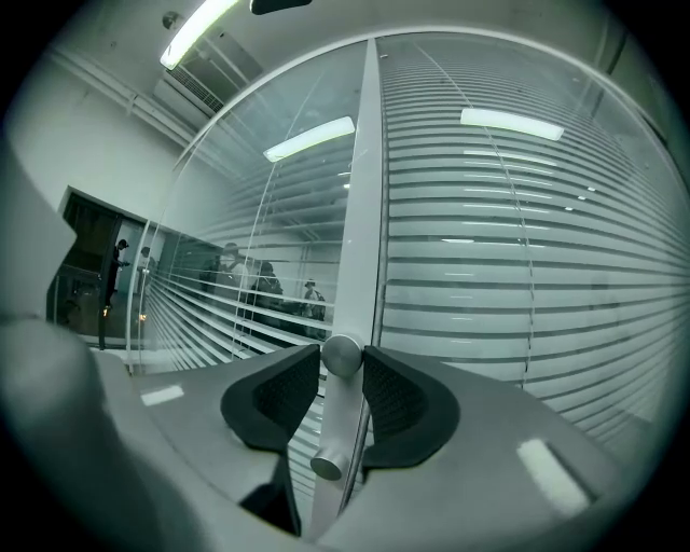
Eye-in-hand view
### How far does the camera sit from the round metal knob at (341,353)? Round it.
10 cm

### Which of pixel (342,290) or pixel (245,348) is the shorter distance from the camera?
pixel (342,290)

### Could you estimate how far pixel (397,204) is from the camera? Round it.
16 cm

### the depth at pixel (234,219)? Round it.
28 cm

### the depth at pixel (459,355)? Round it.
12 cm

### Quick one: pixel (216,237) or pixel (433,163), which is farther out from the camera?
pixel (216,237)

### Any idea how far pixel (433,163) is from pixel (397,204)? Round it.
7 cm

